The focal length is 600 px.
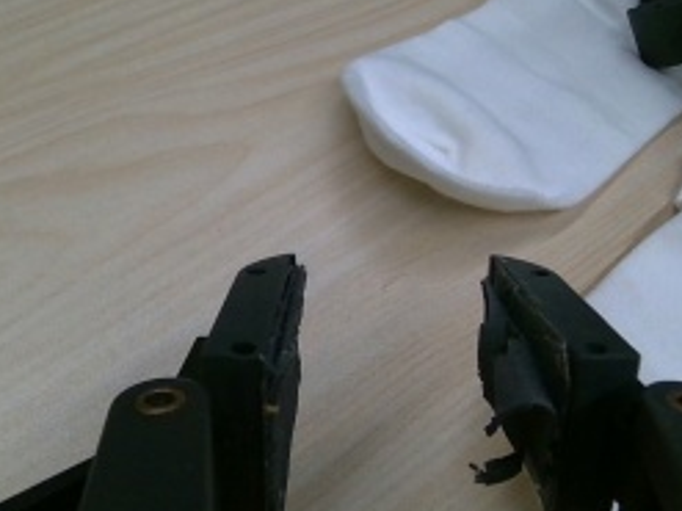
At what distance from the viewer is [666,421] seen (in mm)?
66

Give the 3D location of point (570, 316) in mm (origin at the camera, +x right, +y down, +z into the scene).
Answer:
(32, 8, 83)

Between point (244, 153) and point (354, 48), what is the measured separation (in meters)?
0.062

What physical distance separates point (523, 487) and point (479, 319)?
44 mm

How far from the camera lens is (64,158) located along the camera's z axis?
0.548 ft

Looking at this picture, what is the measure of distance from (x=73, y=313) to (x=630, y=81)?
205mm

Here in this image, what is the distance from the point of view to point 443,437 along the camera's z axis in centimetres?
14.0

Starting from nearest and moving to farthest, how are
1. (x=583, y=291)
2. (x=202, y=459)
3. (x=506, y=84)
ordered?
(x=202, y=459) < (x=583, y=291) < (x=506, y=84)

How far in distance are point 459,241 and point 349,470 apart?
7.3 centimetres

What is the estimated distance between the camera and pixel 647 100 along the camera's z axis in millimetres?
219

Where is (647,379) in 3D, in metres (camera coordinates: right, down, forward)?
(0.080, 0.032, 0.154)

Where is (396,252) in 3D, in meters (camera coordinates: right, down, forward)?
(0.015, -0.001, 0.167)

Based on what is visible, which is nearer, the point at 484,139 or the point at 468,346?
the point at 468,346

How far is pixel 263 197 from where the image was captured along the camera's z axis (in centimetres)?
17.0

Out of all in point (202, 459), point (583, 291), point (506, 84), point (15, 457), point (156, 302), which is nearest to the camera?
point (202, 459)

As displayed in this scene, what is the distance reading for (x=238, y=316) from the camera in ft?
0.276

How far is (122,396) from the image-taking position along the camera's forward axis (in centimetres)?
7.1

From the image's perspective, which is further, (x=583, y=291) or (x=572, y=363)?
(x=583, y=291)

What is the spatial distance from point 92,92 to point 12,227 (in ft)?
0.169

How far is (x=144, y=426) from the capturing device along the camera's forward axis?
6.6cm

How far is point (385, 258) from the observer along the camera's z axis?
16.5cm

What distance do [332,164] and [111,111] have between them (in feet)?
0.220

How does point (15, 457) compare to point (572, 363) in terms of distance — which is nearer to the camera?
point (572, 363)
